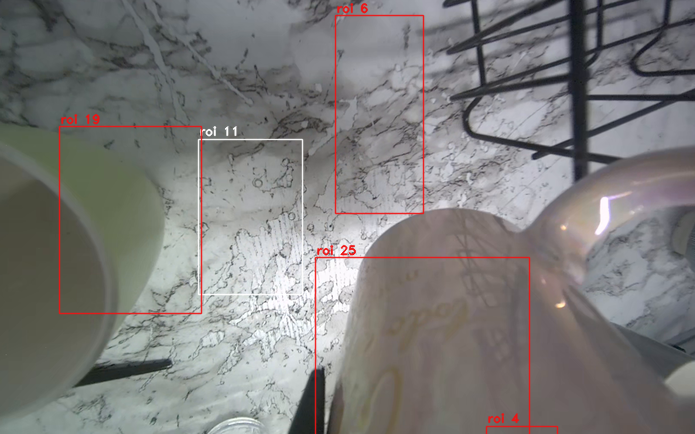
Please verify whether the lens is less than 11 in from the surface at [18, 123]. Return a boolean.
True
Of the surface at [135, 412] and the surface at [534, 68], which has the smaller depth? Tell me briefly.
I'd say the surface at [135, 412].
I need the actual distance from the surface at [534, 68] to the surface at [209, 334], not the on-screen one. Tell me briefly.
12.5 in or so.
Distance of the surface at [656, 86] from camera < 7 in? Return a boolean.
False
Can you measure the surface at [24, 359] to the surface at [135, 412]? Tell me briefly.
It's about 5.0 in.
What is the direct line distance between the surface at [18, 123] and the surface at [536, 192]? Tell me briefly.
Close to 14.5 in.
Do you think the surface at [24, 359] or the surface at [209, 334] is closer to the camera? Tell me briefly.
Going with the surface at [24, 359].
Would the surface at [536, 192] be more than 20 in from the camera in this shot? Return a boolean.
False
